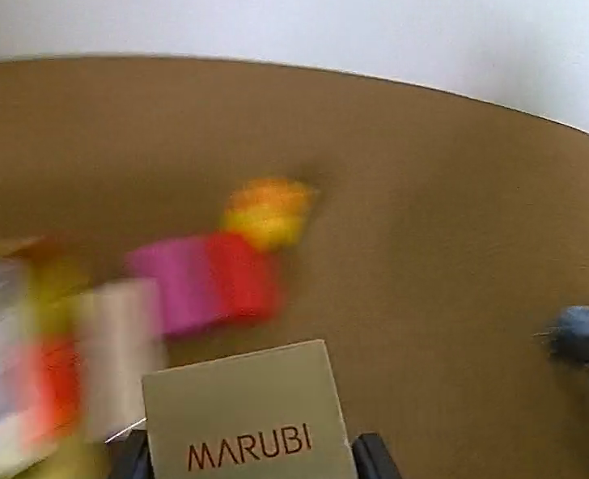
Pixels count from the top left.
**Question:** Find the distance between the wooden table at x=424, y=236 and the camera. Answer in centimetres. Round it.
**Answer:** Roughly 37 centimetres.

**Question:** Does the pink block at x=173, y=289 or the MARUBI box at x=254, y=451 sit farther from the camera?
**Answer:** The pink block, I'd say.

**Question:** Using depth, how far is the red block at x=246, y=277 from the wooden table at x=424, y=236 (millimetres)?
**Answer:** It's about 155 millimetres.

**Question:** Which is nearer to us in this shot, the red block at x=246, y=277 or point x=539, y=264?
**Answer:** I'd say the red block at x=246, y=277.

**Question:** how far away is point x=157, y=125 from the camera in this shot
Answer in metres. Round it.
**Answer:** Point x=157, y=125 sits about 0.39 metres away.

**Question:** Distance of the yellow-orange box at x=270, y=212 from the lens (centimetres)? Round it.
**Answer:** About 31 centimetres from the camera.

